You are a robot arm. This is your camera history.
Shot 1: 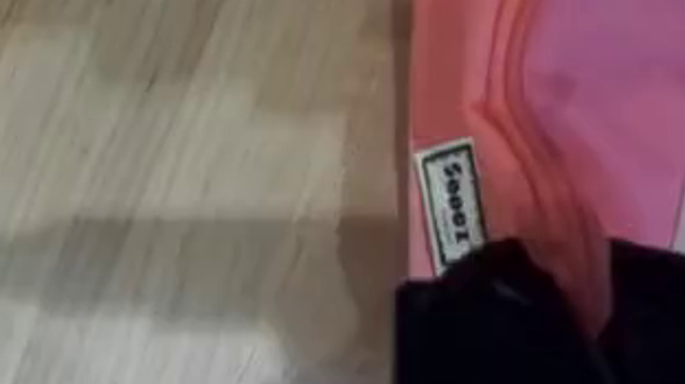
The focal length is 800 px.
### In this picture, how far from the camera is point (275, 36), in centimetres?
26.6

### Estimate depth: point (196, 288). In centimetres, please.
24.9

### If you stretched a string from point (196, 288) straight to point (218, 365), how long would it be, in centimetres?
2.4

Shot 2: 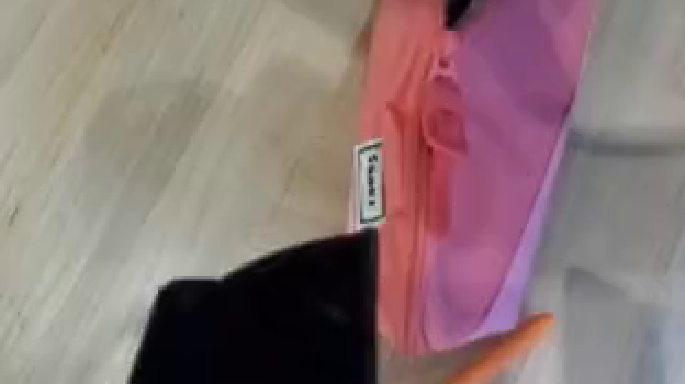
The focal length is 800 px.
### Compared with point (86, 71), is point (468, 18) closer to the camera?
Yes.

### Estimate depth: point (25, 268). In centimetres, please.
36.5

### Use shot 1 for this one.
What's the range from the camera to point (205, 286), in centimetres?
25.0

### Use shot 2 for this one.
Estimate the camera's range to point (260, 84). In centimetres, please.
38.5

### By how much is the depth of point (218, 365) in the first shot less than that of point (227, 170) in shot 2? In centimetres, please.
13.0

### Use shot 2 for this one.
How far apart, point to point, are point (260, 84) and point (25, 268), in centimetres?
13.5

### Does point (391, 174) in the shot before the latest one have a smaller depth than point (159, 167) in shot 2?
Yes.

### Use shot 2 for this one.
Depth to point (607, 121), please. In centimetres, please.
38.2

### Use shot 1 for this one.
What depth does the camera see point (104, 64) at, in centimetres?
25.8

